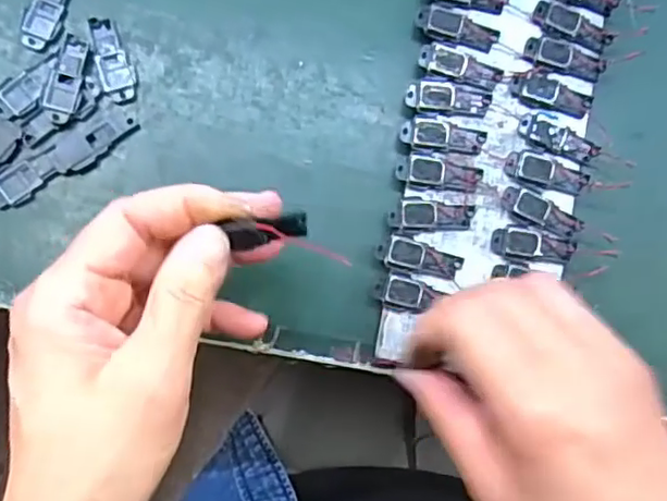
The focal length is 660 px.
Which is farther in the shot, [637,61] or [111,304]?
[637,61]

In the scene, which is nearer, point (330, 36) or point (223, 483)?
point (330, 36)

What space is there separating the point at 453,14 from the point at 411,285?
13.0 centimetres

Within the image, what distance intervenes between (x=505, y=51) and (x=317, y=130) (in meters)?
0.098

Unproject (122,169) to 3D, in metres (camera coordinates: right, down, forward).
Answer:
(-0.095, -0.036, 0.313)

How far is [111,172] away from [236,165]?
56mm

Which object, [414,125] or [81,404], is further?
[414,125]

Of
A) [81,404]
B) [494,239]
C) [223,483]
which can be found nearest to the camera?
[81,404]

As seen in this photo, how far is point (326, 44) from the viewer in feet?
1.072

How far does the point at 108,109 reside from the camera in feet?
1.040

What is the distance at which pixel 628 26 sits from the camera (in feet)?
1.047

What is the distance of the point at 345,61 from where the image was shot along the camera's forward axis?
0.326 meters

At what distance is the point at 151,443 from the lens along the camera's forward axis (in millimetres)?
221

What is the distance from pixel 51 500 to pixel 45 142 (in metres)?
0.166

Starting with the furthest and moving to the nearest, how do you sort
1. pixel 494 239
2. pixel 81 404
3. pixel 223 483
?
pixel 223 483, pixel 494 239, pixel 81 404

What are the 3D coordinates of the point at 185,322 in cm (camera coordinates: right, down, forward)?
(-5.0, 2.5, 23.0)

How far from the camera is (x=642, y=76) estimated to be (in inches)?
12.61

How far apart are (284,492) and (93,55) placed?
267 mm

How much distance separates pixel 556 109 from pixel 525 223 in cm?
5.8

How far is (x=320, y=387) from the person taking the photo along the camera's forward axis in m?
0.465

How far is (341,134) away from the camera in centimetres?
32.1

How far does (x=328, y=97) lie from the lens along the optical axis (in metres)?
0.322

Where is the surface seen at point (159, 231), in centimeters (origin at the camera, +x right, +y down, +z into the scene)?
(-6.1, -0.6, 24.2)
